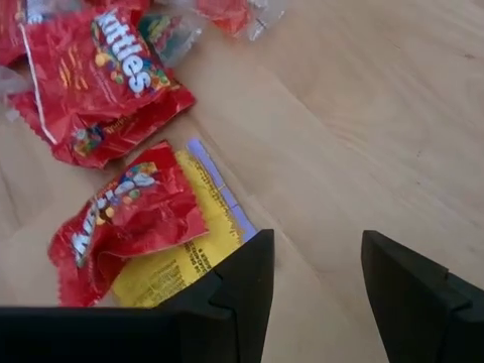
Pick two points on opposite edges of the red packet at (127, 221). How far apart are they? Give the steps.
True span: about 7.1 cm
Endpoints: (56, 267), (188, 183)
Span in the image = sqrt((188 - 56)^2 + (267 - 183)^2) = 156 px
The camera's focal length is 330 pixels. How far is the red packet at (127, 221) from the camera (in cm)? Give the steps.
Depth = focal length * true span / span in the image = 330 * 7.1 / 156 = 15.0 cm
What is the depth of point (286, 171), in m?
0.155
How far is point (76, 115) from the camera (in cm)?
15.6
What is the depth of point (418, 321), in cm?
6.9
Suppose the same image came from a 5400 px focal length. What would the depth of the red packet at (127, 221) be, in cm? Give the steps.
Depth = focal length * true span / span in the image = 5400 * 7.1 / 156 = 245.8 cm
